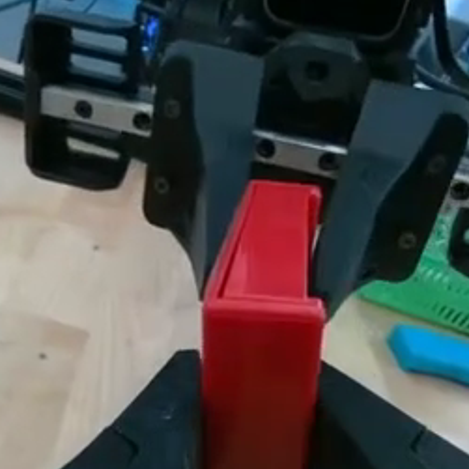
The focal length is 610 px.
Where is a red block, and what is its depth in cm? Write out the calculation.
Location: (262, 316)
Opposite edges: (202, 336), (319, 346)
Span in the image = sqrt((319 - 202)^2 + (346 - 336)^2) = 117 px
Actual span ≈ 1.4 cm
Distance = focal length * actual span / span in the image = 610 * 1.4 / 117 = 7.3 cm
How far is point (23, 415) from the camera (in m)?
0.258
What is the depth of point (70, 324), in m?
0.322
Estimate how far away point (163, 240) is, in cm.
44.3
